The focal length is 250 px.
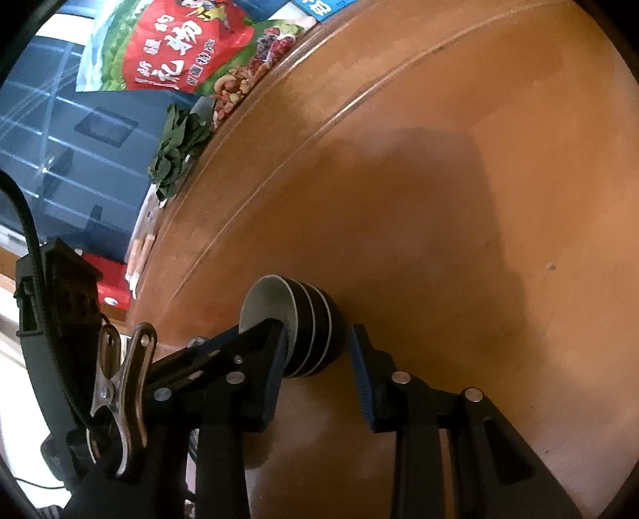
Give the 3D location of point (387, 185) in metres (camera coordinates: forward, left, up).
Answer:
(0.173, -0.050, 0.062)

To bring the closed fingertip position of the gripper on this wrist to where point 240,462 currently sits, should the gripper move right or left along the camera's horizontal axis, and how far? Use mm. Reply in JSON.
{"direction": "left", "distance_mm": 21}

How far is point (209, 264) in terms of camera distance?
371mm

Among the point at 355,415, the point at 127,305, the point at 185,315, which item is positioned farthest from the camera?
the point at 127,305

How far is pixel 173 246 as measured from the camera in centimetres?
36.7

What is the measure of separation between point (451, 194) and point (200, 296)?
374 millimetres

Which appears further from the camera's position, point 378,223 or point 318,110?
point 318,110

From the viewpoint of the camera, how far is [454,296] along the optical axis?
11.9 cm

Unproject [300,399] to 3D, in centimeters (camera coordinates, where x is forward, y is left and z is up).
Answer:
(16.9, 1.5, -10.2)

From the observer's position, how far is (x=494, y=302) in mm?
102

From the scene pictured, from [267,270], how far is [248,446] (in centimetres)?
18.7

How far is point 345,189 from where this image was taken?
0.664 ft

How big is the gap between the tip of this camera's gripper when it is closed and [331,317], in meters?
0.013

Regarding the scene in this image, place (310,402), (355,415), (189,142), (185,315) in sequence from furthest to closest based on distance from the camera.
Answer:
(185,315) → (189,142) → (310,402) → (355,415)

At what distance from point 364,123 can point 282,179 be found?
120mm

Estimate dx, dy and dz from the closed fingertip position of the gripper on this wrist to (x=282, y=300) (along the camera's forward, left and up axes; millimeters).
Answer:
(19, 24, 17)

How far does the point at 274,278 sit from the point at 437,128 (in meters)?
0.163

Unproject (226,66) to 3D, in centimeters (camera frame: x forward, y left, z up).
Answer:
(17.0, 9.3, 20.0)

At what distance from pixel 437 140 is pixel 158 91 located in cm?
52.2

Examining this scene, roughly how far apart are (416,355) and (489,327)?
0.144ft

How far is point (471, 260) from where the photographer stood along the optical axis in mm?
117

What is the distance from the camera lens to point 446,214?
0.134 metres

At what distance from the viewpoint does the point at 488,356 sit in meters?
0.096

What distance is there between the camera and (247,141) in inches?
9.87

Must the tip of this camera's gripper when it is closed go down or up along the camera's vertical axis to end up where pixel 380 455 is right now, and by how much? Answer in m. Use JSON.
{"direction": "down", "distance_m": 0.077}

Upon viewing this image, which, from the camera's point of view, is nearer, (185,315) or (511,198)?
(511,198)
